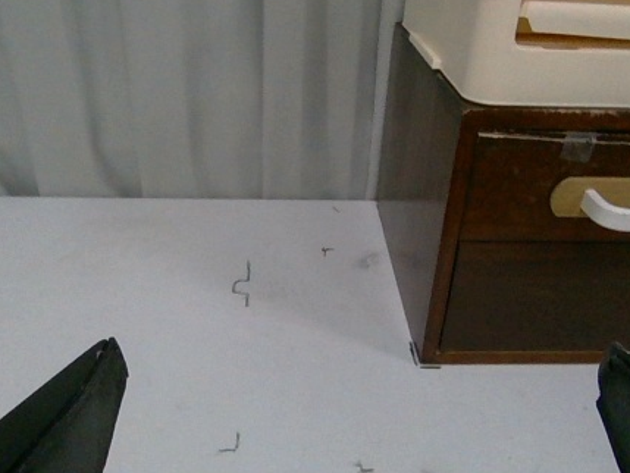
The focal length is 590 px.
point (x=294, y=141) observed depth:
65.8 cm.
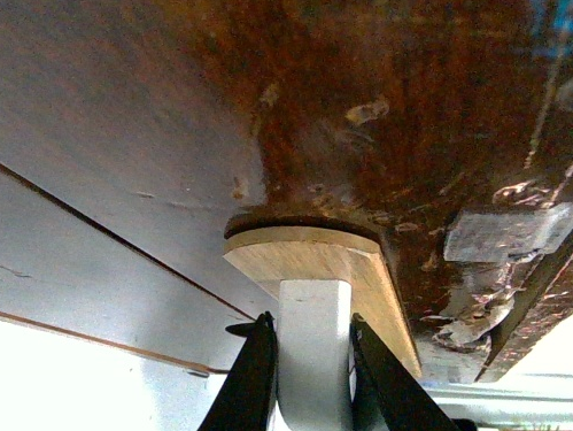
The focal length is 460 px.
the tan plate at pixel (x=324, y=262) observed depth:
8.1 cm.
